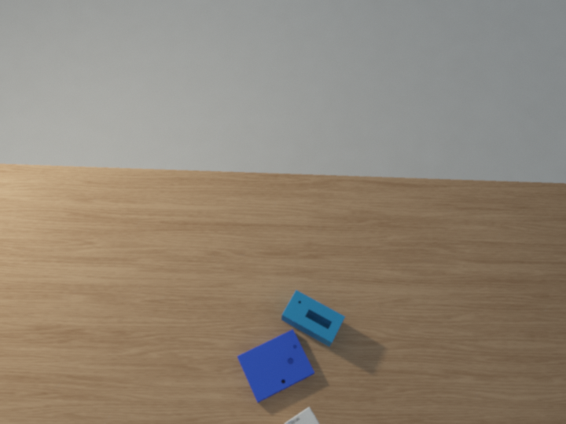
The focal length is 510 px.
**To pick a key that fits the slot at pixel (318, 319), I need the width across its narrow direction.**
1.1 centimeters

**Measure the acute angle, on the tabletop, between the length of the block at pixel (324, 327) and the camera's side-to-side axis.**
29°

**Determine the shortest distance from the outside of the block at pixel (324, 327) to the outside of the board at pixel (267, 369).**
0.5 centimeters

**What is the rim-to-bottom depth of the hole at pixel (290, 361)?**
0.4 centimeters

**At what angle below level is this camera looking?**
64°

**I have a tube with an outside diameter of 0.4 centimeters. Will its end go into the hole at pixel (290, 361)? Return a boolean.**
true

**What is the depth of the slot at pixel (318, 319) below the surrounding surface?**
2.1 centimeters

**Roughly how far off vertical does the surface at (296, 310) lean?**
90°

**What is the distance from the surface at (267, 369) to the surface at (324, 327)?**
9.4 centimeters

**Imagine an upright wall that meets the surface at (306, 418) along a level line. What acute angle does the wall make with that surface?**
90°

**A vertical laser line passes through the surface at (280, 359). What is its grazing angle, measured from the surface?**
90°

